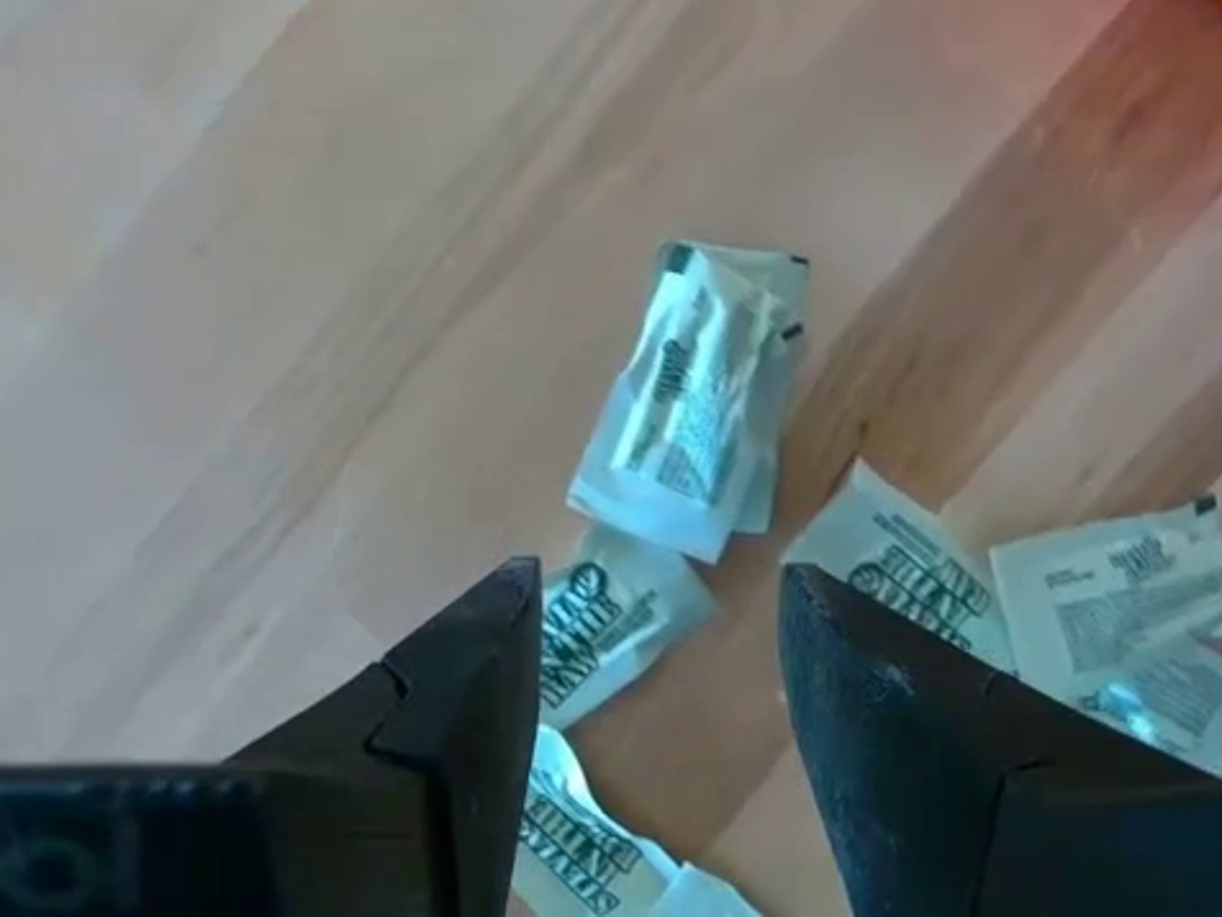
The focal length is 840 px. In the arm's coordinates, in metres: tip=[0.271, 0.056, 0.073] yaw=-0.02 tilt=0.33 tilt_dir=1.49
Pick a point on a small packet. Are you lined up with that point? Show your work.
Small packet: pixel (627, 599)
Where the gripper would land: (637, 545)
Gap right in the picture ≈ -0.002 m
Gap up in the picture ≈ -0.012 m
Picture right, in the arm's axes = (cos(yaw), sin(yaw)) = (cos(-0.02), sin(-0.02)) = (1.000, -0.020)
Picture up, in the arm's axes = (-sin(yaw), cos(yaw)) = (0.020, 1.000)
Move = gap right × picture right + gap up × picture up = -0.002 × (1.000, -0.020) + (-0.012) × (0.020, 1.000) = (-0.002, -0.012) m
New position = tip + move = (0.271, 0.056) + (-0.002, -0.012) = (0.269, 0.044) m
Distance to move = √((-0.002)² + (-0.012)²) = 0.012 m
Lined up (within 0.02 m)? 0.012 < 0.02, so yes
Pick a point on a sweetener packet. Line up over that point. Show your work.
Sweetener packet: pixel (594, 869)
Where the gripper would land: (637, 545)
Gap right in the picture ≈ -0.009 m
Gap up in the picture ≈ -0.077 m
Picture right, in the arm's axes = (cos(yaw), sin(yaw)) = (cos(-0.02), sin(-0.02)) = (1.000, -0.020)
Picture up, in the arm's axes = (-sin(yaw), cos(yaw)) = (0.020, 1.000)
Move = gap right × picture right + gap up × picture up = -0.009 × (1.000, -0.020) + (-0.077) × (0.020, 1.000) = (-0.011, -0.077) m
New position = tip + move = (0.271, 0.056) + (-0.011, -0.077) = (0.260, -0.021) m
Distance to move = √((-0.011)² + (-0.077)²) = 0.078 m
Already lined up (within 0.02 m)? 0.078 ≥ 0.02, so no
